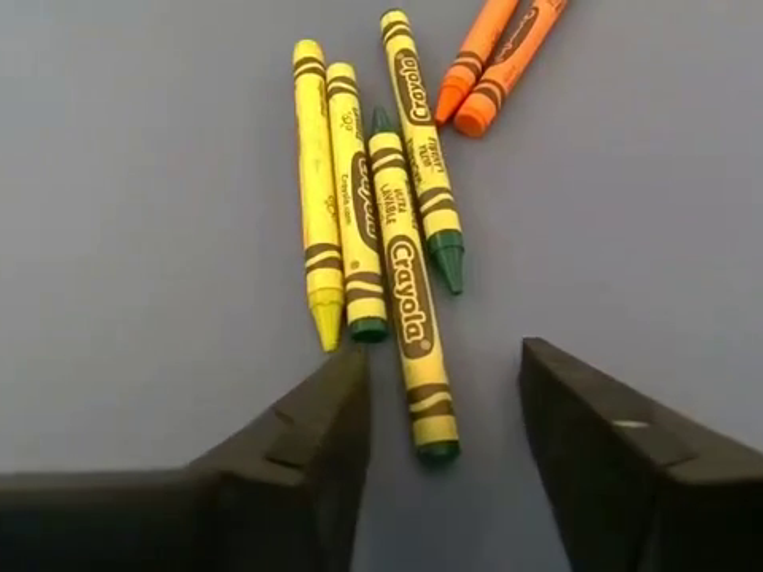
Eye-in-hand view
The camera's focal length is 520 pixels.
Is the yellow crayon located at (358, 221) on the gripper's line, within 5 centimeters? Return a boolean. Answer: True
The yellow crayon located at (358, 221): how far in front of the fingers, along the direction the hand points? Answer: 1.9 centimeters more.
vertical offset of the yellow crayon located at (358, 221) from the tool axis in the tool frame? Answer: It's 2.8 centimeters up.
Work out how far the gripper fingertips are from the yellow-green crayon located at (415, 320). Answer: It measures 1.3 centimeters.
